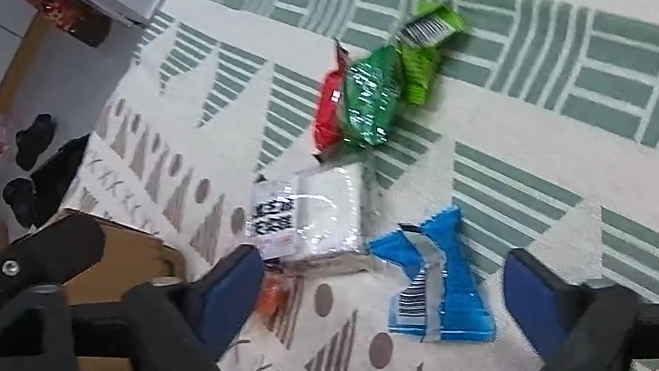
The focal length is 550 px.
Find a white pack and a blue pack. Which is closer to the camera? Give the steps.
White pack: pixel (314, 220), depth ≈ 26.5 cm
Blue pack: pixel (435, 283), depth ≈ 21.5 cm
Depths: 21.5 < 26.5
Closer: blue pack
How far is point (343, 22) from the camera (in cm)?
35.5
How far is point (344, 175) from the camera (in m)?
0.278
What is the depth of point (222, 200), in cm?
34.6
